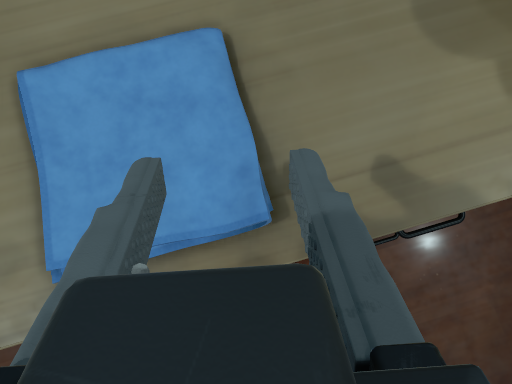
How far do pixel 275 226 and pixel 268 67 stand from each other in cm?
12.0

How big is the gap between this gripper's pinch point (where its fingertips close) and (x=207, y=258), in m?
0.130

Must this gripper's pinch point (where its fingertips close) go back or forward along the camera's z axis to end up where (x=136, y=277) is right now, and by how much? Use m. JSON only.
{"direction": "back", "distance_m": 0.118}

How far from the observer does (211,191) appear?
28.1cm

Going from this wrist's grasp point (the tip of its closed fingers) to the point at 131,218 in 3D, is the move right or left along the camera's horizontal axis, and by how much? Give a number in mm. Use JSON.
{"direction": "left", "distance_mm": 25}

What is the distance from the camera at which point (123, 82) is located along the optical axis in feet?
0.972

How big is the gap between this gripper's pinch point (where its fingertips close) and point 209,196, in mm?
115

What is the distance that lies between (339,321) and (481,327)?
1.092m

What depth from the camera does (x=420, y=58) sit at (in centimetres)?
31.6

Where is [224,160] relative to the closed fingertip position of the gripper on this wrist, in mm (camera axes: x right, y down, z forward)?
(-10, -13, 115)

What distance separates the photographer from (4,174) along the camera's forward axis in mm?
294

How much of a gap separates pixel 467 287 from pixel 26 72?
3.418ft

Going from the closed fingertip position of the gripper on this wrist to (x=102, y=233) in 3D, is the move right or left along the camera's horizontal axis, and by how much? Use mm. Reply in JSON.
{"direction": "left", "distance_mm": 31}

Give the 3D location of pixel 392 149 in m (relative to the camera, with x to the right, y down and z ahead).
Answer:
(0.098, -0.031, 0.302)

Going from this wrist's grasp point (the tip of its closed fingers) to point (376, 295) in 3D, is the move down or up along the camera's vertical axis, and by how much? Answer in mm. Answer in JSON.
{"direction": "down", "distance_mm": 30}

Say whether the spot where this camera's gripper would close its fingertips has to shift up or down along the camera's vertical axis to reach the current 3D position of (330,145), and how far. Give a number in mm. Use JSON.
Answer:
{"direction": "up", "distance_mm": 26}

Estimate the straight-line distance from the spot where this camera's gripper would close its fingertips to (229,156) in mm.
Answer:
116

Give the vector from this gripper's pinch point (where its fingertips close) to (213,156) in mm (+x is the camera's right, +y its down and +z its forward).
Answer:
(-17, -16, 118)

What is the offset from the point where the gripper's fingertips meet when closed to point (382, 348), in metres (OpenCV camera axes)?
(0.035, 0.037, -0.092)

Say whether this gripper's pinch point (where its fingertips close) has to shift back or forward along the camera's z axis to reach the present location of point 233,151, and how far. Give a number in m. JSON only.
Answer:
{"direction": "forward", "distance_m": 0.114}
